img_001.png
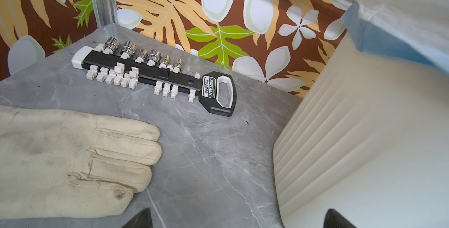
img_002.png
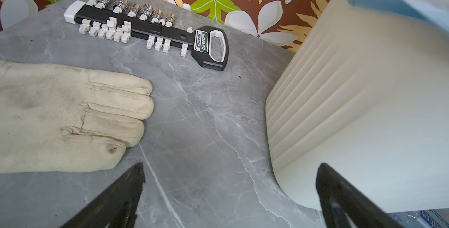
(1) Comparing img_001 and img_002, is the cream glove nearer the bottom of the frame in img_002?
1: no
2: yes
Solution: 1: no
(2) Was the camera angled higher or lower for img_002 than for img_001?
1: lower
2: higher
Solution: 1: lower
